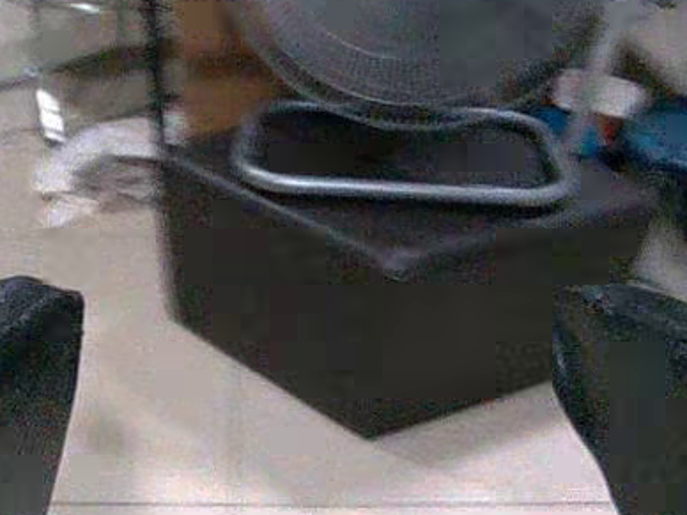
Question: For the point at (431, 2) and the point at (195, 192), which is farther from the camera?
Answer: The point at (195, 192)

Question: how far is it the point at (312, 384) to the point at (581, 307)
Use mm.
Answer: Roughly 858 millimeters

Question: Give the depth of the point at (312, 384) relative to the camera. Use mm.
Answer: Roughly 940 millimeters

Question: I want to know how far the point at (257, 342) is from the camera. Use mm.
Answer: Roughly 968 millimeters

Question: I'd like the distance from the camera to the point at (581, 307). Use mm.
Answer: Roughly 100 millimeters

